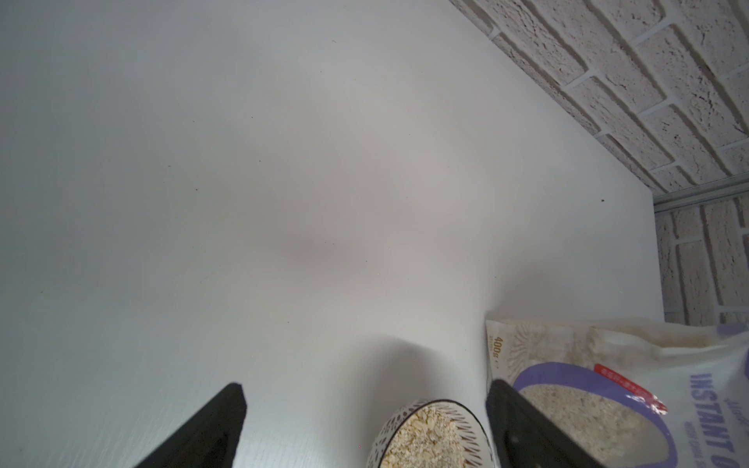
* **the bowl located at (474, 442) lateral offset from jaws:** right: 9 centimeters
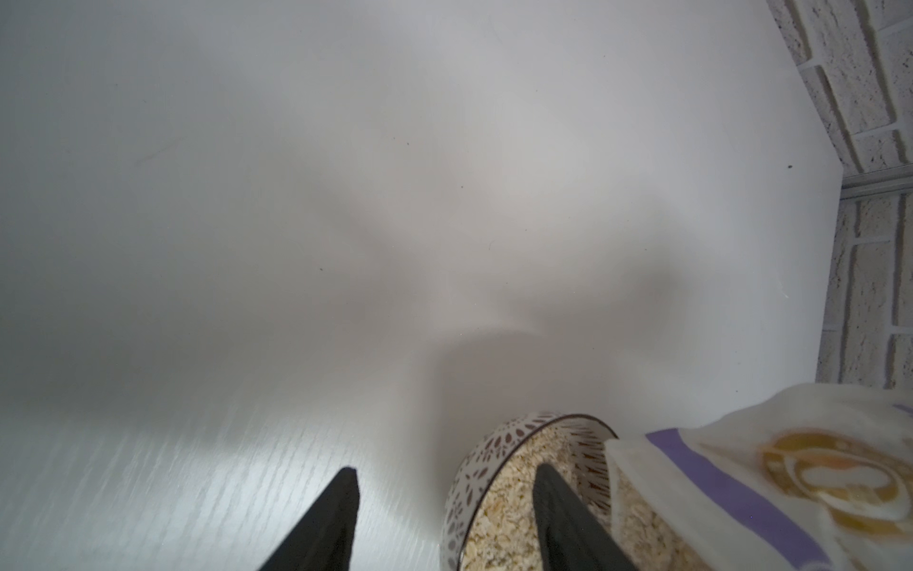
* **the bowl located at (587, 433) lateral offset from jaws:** right: 7 centimeters
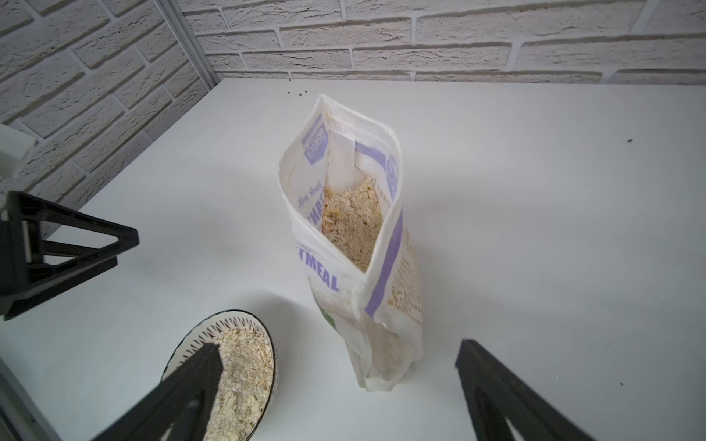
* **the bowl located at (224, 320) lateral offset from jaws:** left: 13 centimeters
